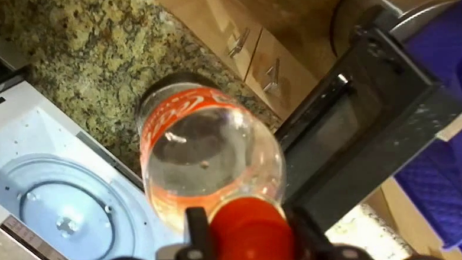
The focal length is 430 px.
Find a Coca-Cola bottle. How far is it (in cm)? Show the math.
Position in the image: (204, 153)
Edge pixels: (172, 229), (264, 126)
Apparent size = sqrt((264 - 172)^2 + (229 - 126)^2) = 138 px
Real size ≈ 6.9 cm
Distance = focal length * real size / apparent size = 430 * 6.9 / 138 = 21.5 cm
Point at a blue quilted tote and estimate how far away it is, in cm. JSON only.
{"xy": [439, 189], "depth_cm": 49.5}
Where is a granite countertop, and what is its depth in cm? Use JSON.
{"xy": [85, 57], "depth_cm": 65.7}
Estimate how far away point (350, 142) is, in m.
0.356
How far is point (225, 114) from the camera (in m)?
0.214
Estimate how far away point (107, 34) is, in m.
0.630
